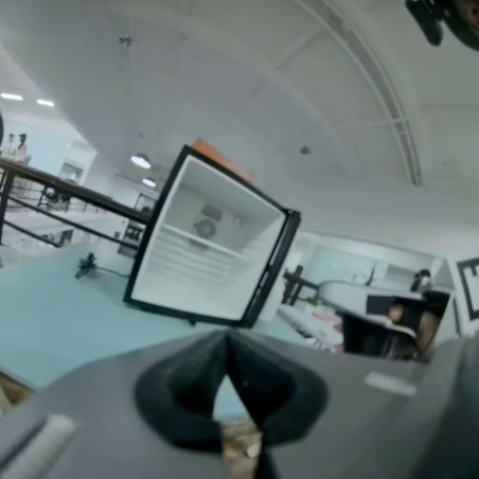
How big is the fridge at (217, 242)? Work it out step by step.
Real size ≈ 45.8 cm
Endpoints: (186, 319), (243, 179)
Apparent size = √((243 - 186)² + (319 - 179)²) = 151 px
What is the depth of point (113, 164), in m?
3.713
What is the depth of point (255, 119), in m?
2.308
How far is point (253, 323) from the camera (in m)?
0.524
